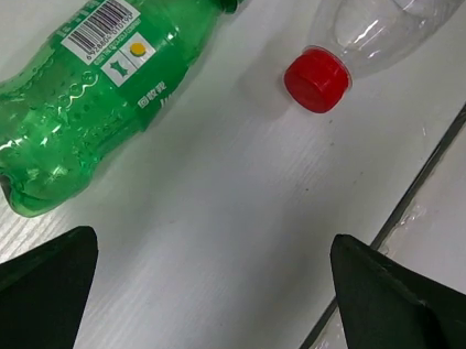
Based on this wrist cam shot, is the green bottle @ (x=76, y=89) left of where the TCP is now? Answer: Yes.
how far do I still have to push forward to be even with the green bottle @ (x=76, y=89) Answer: I'd say 6.2 centimeters.
